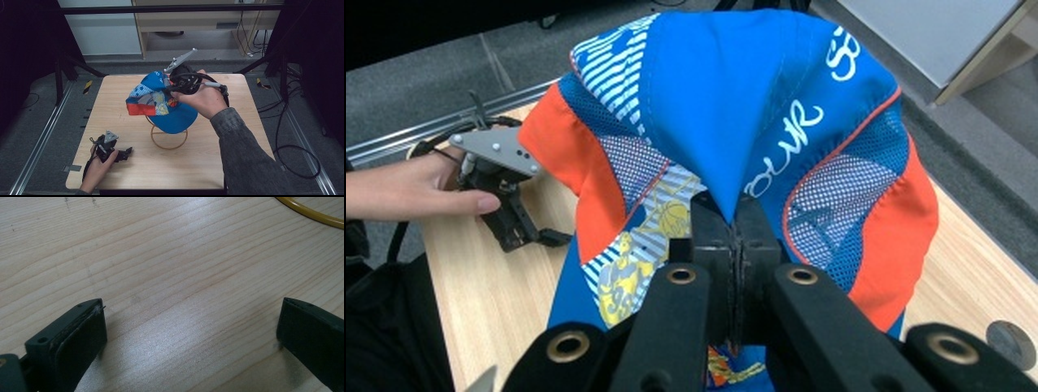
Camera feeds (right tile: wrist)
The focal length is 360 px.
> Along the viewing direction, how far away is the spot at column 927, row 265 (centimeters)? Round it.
41
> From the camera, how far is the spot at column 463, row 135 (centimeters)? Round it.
28
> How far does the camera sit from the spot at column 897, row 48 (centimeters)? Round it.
141
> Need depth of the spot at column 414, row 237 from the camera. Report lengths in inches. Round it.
44
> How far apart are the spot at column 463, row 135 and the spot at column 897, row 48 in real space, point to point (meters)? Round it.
1.60
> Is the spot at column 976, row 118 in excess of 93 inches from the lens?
no
